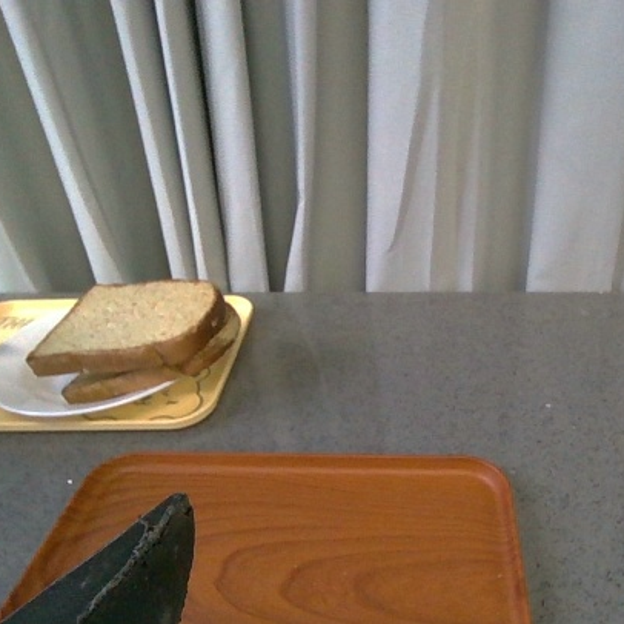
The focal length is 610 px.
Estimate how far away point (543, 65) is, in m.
0.58
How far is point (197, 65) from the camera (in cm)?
58.5
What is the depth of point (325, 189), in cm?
65.3
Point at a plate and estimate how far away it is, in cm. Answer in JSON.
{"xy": [8, 383], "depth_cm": 52.9}
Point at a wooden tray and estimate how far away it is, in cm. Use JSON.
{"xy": [357, 600], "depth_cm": 36.5}
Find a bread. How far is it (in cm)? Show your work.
Pixel: (152, 323)
Edges: (47, 334), (223, 319)
Apparent size = sqrt((223 - 47)**2 + (334 - 319)**2) = 177 px
True size ~ 14.4 cm
Distance from the camera = focal length * true size / apparent size = 610 * 14.4 / 177 = 49.6 cm
